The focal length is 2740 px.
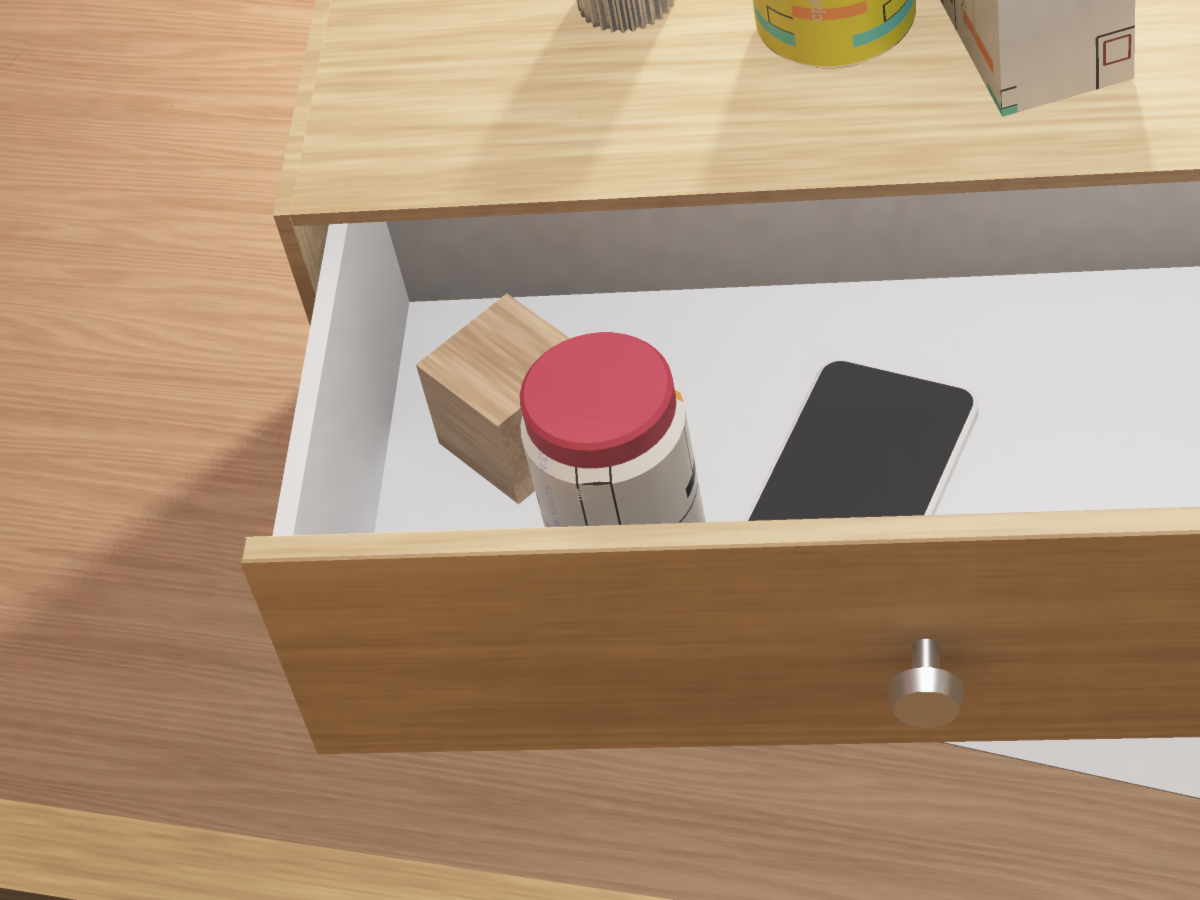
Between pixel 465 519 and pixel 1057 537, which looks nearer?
pixel 1057 537

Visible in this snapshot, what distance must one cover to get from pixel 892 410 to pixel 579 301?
0.162 meters

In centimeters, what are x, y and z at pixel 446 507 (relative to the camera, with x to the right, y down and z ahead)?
(-6.6, 2.5, 117.3)

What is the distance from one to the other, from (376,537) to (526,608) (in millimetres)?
62

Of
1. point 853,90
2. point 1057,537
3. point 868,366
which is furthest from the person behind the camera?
point 868,366

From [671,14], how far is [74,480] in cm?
45.0

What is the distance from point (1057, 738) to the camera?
1.057 metres

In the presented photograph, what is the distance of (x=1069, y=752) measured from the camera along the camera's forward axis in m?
1.227

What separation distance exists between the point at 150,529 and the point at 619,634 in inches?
17.12

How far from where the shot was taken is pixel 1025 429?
1.155 meters

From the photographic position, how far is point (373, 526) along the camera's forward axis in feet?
3.833

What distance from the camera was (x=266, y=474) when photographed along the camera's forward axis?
4.593 feet

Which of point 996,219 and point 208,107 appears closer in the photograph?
point 996,219

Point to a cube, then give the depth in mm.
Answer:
(487,391), 1141 mm

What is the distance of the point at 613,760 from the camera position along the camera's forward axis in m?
1.260

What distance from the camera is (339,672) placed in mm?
1055

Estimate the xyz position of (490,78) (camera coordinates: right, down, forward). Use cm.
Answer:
(-4.5, -15.4, 113.7)

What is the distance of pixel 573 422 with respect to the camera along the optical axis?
104.0cm
